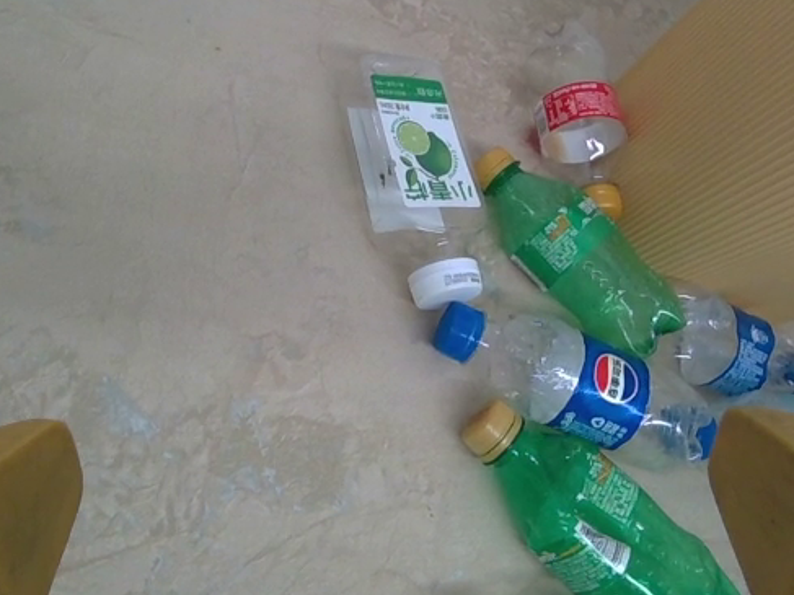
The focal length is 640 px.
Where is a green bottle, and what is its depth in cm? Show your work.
Location: (591, 524)
Opposite edges: (552, 571), (634, 480)
Size in pixels = √((634 - 552)² + (571 - 480)²) = 122 px
True size ≈ 6.4 cm
Distance from the camera = focal length × true size / size in pixels = 640 × 6.4 / 122 = 33.6 cm
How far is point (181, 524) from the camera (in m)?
0.272
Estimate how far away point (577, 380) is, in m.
0.334
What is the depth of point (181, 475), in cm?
28.0
